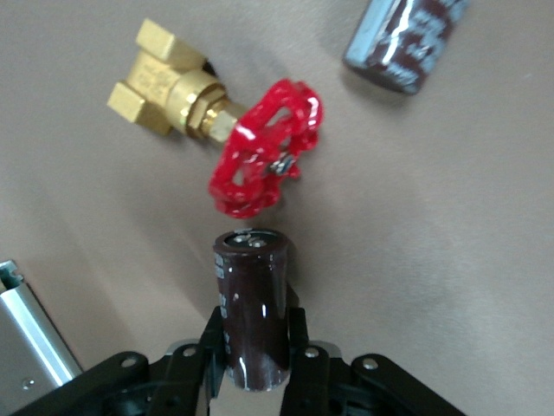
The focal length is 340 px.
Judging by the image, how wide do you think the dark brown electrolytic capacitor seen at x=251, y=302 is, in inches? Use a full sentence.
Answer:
The dark brown electrolytic capacitor seen at x=251, y=302 is roughly 1.0 inches across.
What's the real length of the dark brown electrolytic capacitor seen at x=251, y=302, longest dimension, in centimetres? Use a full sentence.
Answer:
The estimated length of the dark brown electrolytic capacitor seen at x=251, y=302 is 6.4 centimetres.
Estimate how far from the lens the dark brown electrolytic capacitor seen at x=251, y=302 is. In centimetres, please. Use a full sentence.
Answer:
Relative to the camera, the dark brown electrolytic capacitor seen at x=251, y=302 sits at a depth of 12.4 centimetres.
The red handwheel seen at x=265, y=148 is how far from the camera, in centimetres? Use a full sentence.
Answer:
The distance from the camera to the red handwheel seen at x=265, y=148 is 9.8 centimetres.
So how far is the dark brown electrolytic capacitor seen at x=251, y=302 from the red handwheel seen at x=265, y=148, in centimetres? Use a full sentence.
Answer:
The real-world distance between the dark brown electrolytic capacitor seen at x=251, y=302 and the red handwheel seen at x=265, y=148 is approximately 5.8 centimetres.
